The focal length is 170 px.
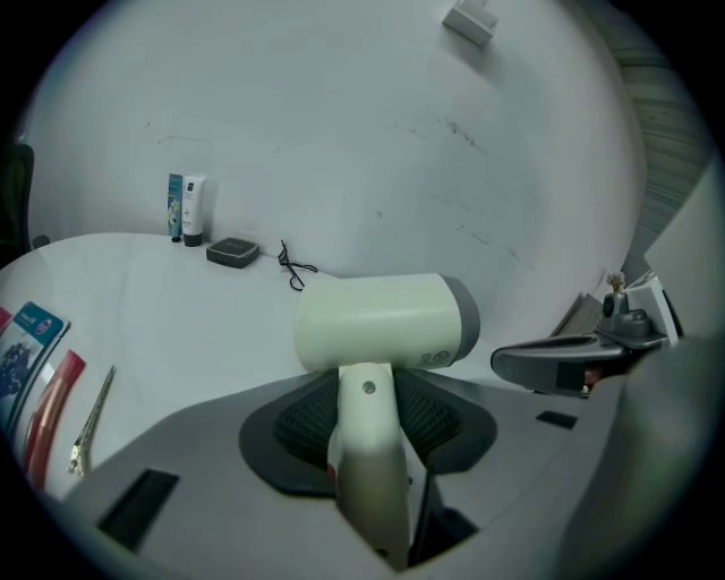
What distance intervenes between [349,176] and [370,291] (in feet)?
0.693

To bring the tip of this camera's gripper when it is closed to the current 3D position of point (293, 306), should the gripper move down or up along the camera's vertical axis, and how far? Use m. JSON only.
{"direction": "up", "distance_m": 0.030}

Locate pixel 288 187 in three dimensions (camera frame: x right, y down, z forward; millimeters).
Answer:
(-114, -152, 226)

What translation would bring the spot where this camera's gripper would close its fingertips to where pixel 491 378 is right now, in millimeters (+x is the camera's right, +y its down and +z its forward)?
(184, 84, 94)

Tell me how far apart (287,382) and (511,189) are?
45.3 cm

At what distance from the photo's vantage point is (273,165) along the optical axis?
0.678ft

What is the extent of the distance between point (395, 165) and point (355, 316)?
246 mm

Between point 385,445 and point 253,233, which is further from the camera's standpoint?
point 253,233

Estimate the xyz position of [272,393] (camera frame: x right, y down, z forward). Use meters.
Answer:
(-0.038, 0.045, 0.060)

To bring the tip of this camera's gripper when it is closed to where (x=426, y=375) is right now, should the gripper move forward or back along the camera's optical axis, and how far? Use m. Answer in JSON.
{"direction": "back", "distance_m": 0.027}

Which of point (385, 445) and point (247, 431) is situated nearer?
point (247, 431)

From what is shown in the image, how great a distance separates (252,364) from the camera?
122 mm

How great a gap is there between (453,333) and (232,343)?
0.178 meters

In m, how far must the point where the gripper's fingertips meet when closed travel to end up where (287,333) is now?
0.102

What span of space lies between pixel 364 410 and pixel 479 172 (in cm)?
37.5

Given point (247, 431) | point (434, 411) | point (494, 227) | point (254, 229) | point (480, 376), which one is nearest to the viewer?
point (247, 431)

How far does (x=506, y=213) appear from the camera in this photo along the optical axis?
27.7 centimetres

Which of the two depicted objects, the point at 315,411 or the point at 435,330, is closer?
the point at 315,411

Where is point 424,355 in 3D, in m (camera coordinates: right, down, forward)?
(0.037, 0.042, 0.097)

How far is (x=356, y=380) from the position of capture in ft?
0.293

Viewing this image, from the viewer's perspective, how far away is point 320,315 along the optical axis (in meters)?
0.095

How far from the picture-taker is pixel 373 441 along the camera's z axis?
0.234 feet

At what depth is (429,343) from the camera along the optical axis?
0.096 m

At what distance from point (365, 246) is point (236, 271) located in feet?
0.671

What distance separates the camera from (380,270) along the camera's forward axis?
30.9 centimetres

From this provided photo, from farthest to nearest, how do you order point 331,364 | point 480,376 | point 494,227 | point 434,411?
point 494,227
point 480,376
point 331,364
point 434,411

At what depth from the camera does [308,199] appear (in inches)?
9.41
